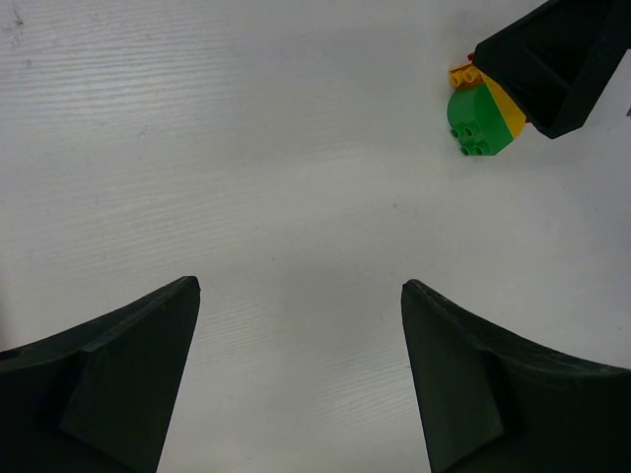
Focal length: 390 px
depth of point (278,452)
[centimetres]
31.4

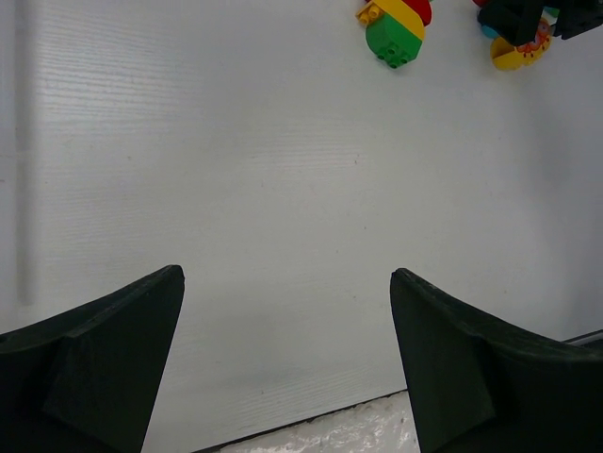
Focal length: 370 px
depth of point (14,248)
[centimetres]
26.7

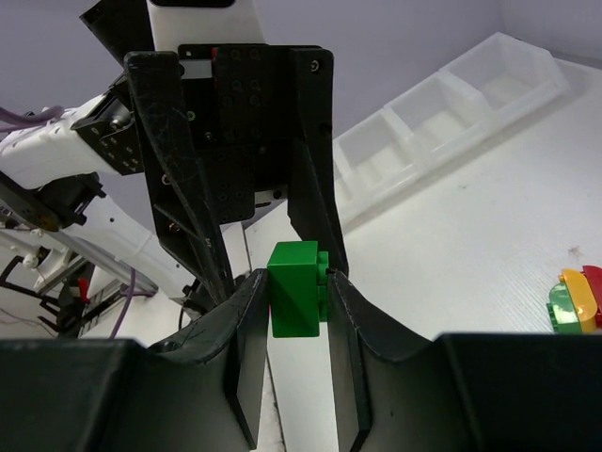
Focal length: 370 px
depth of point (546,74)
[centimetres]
58.0

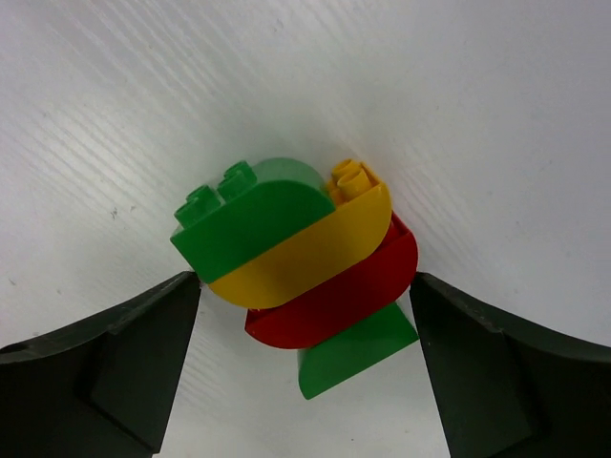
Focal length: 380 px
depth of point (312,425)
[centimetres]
18.6

